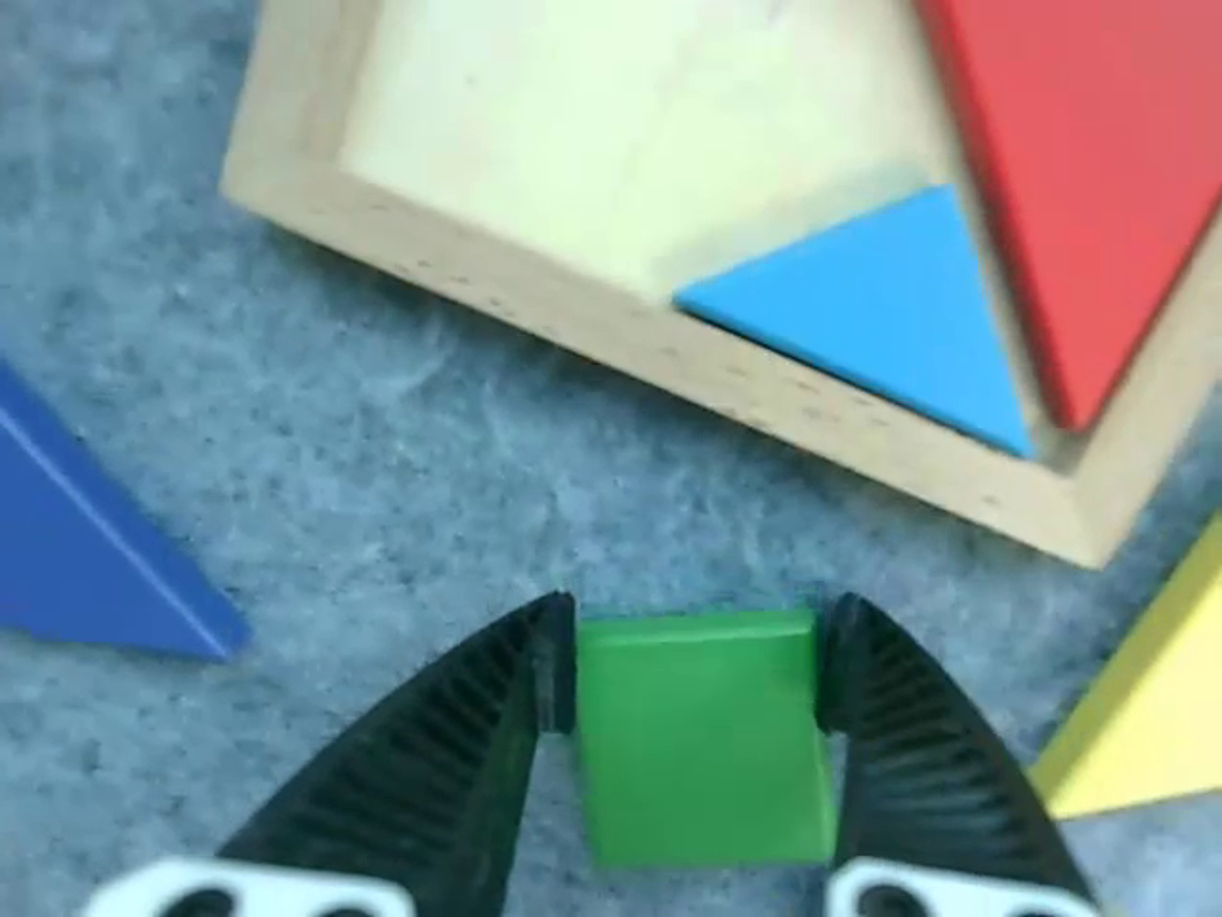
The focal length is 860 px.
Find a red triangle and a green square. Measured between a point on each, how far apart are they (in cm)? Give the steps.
Red triangle: at (1089, 155), depth ≈ 9.5 cm
Green square: at (697, 734), depth ≈ 11.5 cm
Gap in the image plane ≈ 8.1 cm
Depth gap = 11.5 - 9.5 = 2.0 cm
Distance = sqrt(gap in the image plane^2 + depth gap^2) = sqrt(8.1^2 + 2.0^2) = 8.3 cm
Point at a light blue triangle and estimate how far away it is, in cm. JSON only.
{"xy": [869, 308], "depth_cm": 10.1}
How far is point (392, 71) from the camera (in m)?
0.106
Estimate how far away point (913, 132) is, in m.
0.101
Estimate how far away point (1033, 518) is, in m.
0.106
